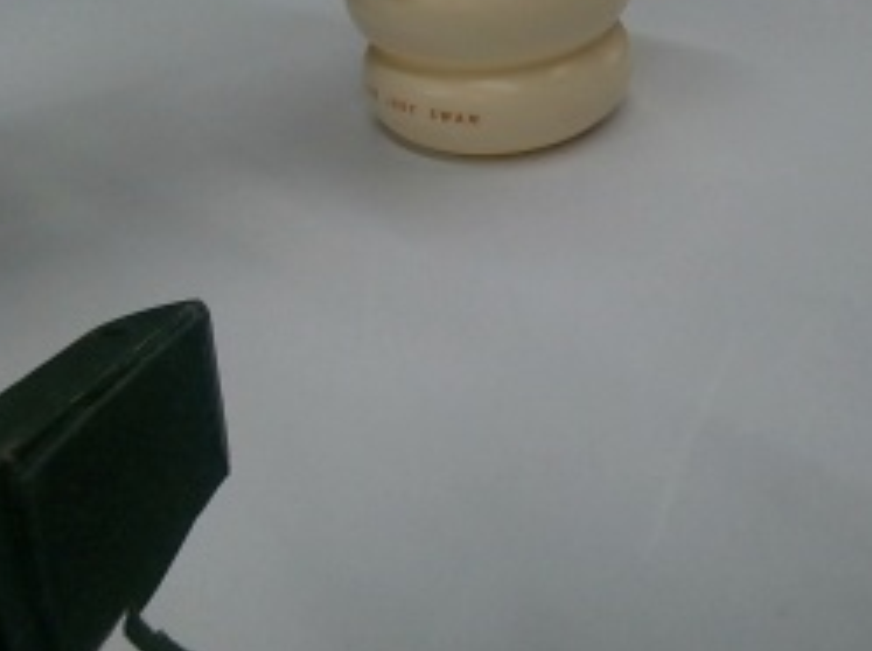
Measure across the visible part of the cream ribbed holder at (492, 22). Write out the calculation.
Physical size ~ 8.8 cm
Edges: (355, 22), (618, 22)
Apparent size = 618 - 355 = 263 px
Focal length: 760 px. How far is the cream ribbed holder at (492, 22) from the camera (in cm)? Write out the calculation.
Depth = focal length * physical size / apparent size = 760 * 8.8 / 263 = 25.4 cm
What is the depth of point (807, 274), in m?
0.217
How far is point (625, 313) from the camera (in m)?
0.209
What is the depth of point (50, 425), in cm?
6.3
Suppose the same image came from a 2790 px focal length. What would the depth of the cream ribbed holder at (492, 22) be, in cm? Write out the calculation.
Depth = focal length * physical size / apparent size = 2790 * 8.8 / 263 = 93.4 cm
